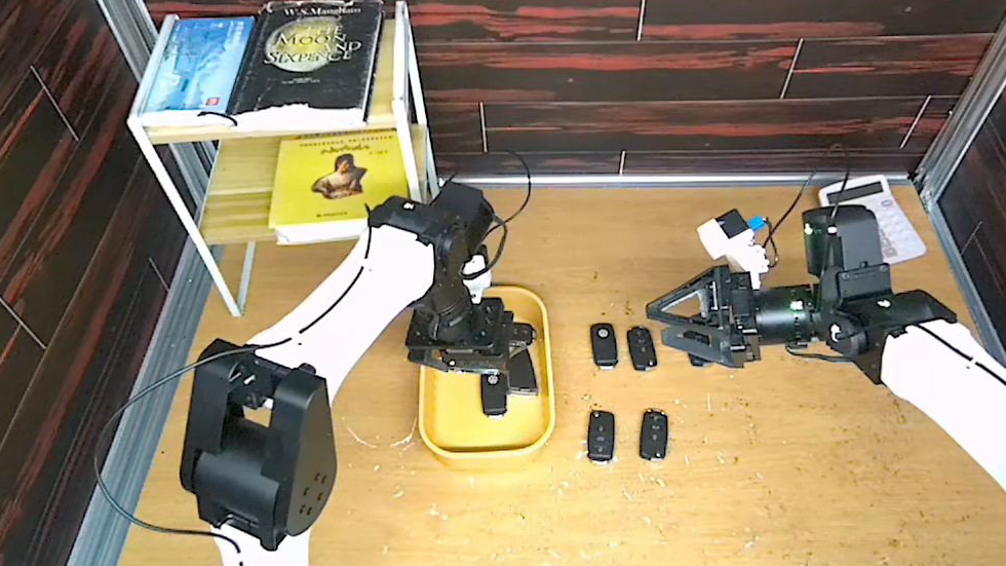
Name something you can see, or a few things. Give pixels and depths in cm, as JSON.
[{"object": "blue book", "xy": [195, 81], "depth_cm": 85.6}, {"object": "black book", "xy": [306, 68], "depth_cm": 86.4}]
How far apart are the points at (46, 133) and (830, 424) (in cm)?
101.8
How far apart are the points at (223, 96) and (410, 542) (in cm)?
55.0
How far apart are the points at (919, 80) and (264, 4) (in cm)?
92.1
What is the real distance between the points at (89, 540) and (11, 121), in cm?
50.3
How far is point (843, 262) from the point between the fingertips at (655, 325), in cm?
19.6
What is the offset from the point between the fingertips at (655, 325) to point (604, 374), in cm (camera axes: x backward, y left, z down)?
-23.7, 3.1, 8.7
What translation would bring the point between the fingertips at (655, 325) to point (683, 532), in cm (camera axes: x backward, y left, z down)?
-9.9, -4.8, 25.1
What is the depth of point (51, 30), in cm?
87.4
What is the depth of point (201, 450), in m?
0.53
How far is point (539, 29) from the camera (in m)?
1.03
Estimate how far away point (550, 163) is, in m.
1.25
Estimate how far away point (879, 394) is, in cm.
99.5
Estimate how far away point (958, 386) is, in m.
0.55
